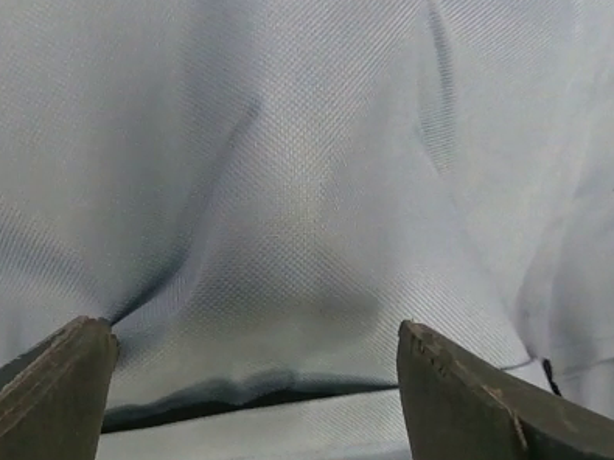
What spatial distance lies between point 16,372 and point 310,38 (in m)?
0.11

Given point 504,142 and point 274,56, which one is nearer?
point 274,56

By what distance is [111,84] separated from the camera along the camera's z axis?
0.17 metres

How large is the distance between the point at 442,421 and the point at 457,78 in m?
0.11

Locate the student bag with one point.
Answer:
[235,120]

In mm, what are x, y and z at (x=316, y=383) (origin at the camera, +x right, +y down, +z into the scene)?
(3, 46, 183)

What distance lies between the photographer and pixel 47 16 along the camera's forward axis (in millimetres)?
163

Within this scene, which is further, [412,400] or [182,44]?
[182,44]

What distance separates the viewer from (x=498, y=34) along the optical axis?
18.5cm

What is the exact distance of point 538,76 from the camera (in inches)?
7.61

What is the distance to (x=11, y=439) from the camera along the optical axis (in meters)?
0.09

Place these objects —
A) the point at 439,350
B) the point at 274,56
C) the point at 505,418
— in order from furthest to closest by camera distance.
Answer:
the point at 274,56
the point at 439,350
the point at 505,418

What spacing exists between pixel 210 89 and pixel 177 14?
22 mm

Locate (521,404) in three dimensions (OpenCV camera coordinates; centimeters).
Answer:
(3.2, 2.6, 9.2)

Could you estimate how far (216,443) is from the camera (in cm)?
18.0

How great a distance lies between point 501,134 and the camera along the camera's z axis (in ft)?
0.63

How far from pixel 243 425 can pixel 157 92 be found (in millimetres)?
98

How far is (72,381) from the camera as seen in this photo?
114 millimetres
